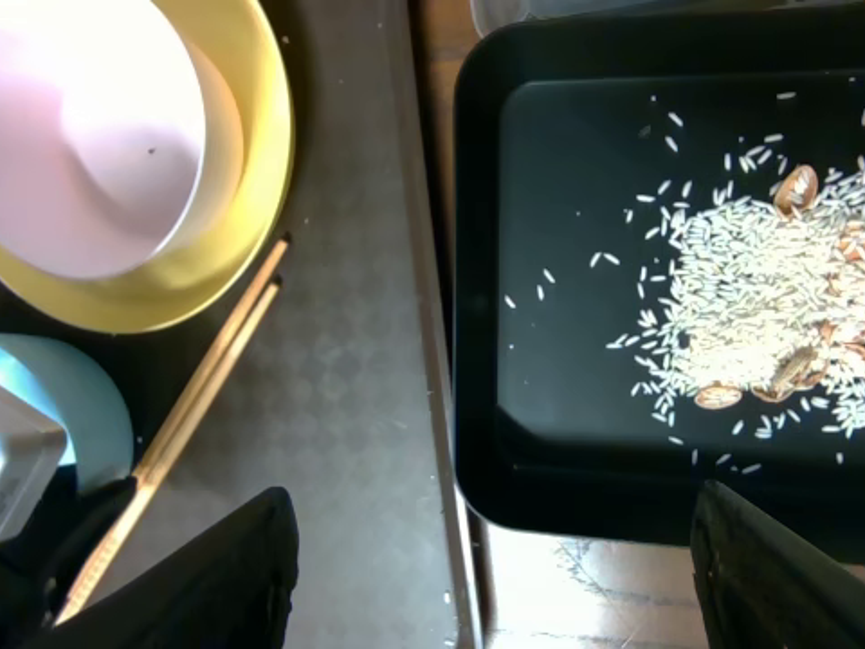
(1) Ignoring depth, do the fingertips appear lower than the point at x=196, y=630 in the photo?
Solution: no
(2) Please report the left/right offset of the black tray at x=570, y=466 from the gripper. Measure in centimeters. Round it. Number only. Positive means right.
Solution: 4
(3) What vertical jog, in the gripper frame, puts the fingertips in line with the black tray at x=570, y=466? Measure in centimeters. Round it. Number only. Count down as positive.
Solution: 9
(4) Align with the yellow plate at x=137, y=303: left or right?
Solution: left
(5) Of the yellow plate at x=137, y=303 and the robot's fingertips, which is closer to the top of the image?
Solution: the yellow plate at x=137, y=303
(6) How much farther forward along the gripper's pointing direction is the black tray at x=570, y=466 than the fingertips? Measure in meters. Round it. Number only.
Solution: 0.14
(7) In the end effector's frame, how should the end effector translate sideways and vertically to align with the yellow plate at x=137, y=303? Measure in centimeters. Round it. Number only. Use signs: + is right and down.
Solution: [-17, 4]
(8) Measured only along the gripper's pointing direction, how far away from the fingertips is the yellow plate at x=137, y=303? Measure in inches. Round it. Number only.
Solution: 7
